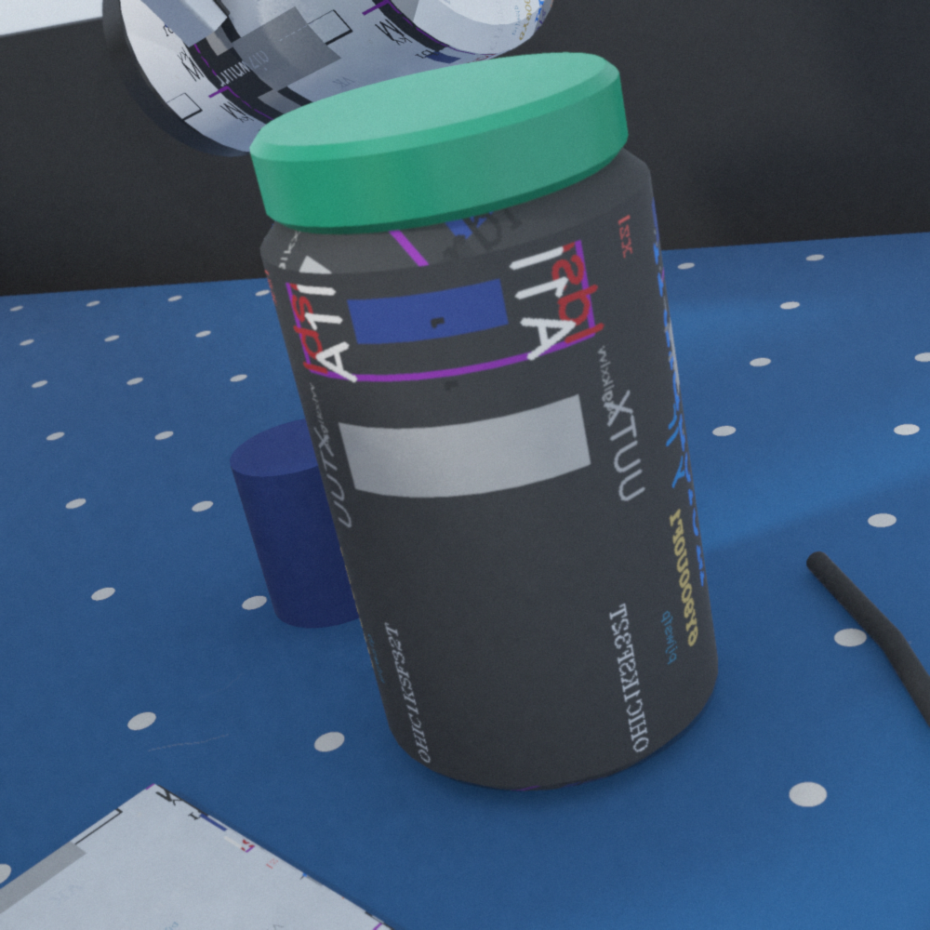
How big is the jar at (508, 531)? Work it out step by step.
Physical size ≈ 14.1 cm
Edge pixels: (431, 70), (551, 789)
Apparent size = sqrt((551 - 431)^2 + (789 - 70)^2) = 729 px
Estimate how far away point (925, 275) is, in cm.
47.6
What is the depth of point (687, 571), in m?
0.254
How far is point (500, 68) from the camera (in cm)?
24.6
